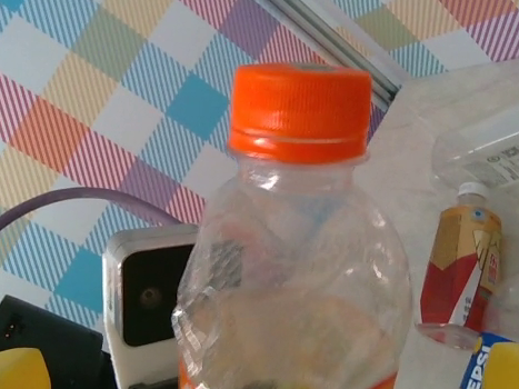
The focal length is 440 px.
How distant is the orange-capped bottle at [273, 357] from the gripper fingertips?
0.004 m
